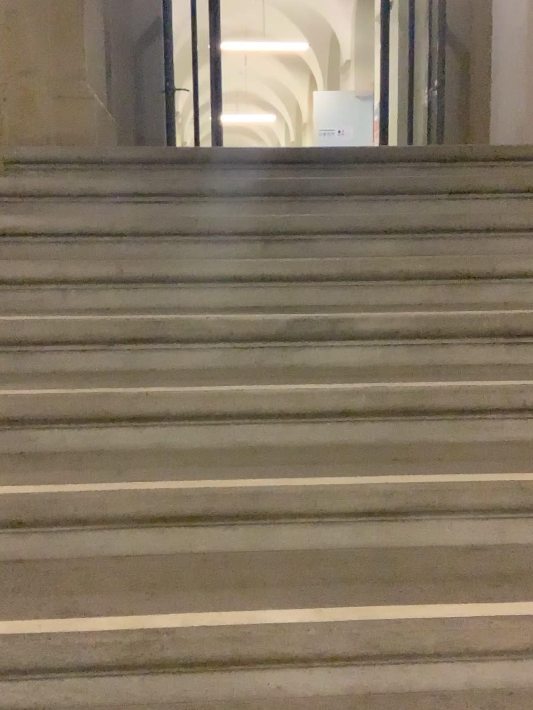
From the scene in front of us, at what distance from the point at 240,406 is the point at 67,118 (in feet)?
6.96

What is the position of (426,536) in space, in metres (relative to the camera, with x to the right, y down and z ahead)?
(0.34, 0.39, 1.80)

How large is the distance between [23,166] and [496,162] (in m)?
1.90

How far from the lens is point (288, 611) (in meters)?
1.54

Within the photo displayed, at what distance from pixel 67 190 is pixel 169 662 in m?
2.07

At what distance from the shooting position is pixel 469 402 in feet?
7.09

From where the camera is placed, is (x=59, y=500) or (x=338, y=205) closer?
(x=59, y=500)

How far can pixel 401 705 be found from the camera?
4.90 feet

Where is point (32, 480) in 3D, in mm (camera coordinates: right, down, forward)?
(-525, 282, 1888)

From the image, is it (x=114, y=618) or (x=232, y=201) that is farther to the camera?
(x=232, y=201)

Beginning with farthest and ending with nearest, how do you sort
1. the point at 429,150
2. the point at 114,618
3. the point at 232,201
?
the point at 429,150
the point at 232,201
the point at 114,618

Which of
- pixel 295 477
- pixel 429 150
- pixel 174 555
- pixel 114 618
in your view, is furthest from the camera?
pixel 429 150

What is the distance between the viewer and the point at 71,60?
12.3ft

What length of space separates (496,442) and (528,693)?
25.5 inches

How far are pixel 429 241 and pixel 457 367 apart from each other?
2.42 feet

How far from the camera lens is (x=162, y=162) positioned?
3.38 meters

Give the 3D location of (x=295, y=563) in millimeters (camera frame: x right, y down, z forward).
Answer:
(61, 434, 1761)

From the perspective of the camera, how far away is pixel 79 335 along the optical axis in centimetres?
238

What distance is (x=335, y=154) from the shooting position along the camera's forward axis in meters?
3.44

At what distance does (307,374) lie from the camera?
227cm

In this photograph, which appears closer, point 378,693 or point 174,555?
point 378,693

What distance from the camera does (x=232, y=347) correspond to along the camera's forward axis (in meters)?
2.36

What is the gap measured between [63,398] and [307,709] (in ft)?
3.34
